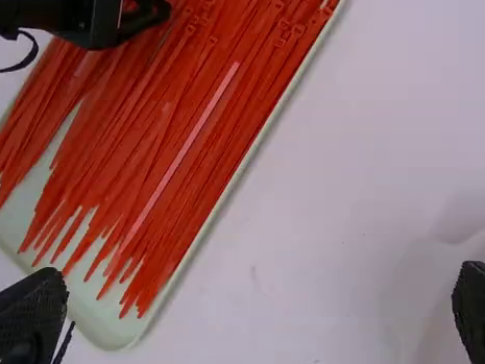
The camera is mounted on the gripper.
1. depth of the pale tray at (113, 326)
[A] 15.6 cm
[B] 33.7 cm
B
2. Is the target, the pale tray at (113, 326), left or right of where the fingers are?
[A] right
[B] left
B
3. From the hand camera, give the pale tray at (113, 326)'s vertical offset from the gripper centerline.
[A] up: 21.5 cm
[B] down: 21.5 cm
B
